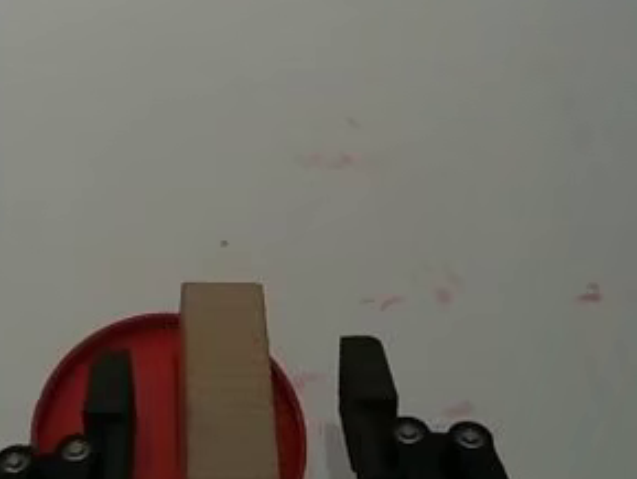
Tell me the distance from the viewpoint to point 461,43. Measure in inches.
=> 12.0 inches or so.
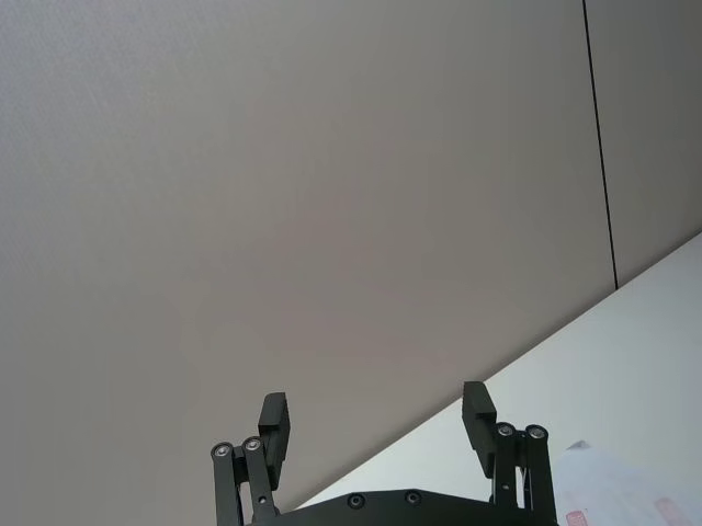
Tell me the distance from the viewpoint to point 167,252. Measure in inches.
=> 11.6 inches or so.
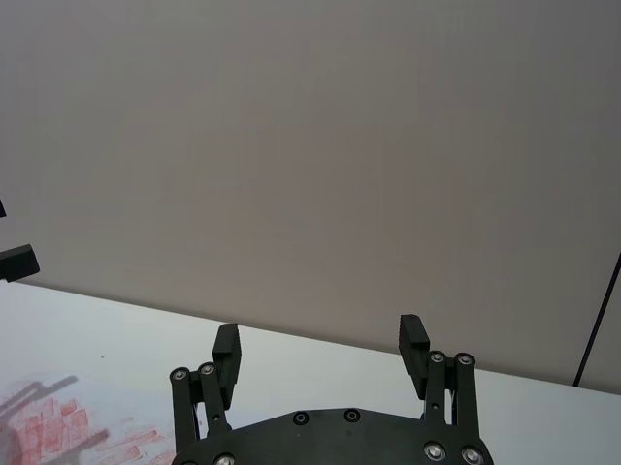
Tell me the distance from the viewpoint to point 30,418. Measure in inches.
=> 13.6 inches or so.
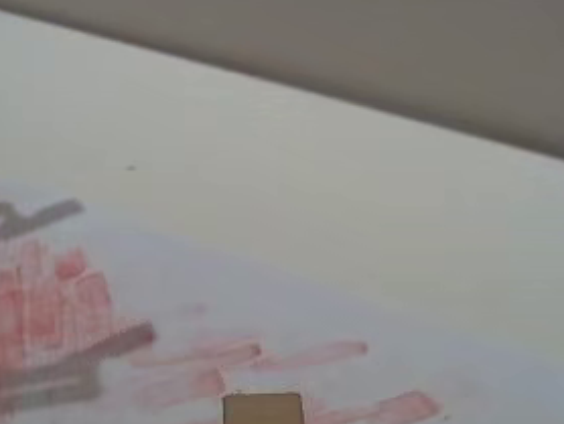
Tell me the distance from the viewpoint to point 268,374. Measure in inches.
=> 11.1 inches or so.
